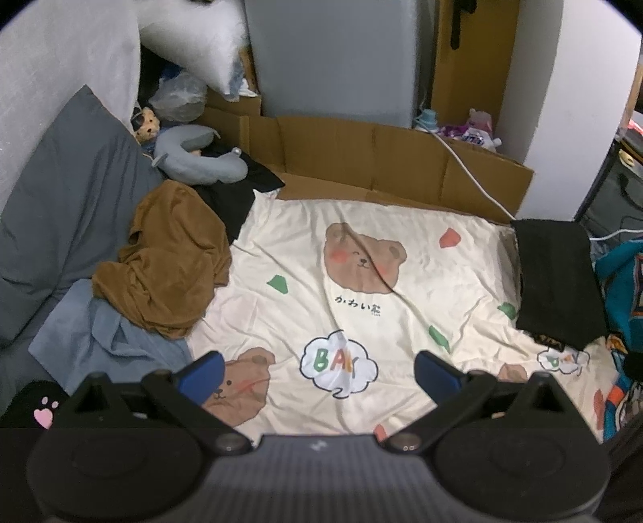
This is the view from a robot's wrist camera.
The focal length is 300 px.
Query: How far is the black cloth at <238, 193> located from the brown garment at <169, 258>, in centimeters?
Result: 25.1 cm
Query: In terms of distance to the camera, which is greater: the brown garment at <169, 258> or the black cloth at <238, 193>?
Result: the black cloth
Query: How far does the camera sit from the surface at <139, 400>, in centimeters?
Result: 7.8 cm
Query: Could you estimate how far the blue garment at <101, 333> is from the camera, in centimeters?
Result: 47.7 cm
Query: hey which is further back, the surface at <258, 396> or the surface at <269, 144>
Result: the surface at <269, 144>
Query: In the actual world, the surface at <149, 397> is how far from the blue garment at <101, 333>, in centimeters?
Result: 56.1 cm
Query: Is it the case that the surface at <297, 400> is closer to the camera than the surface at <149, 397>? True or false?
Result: false
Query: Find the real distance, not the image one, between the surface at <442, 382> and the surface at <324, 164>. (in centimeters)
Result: 85.3 cm
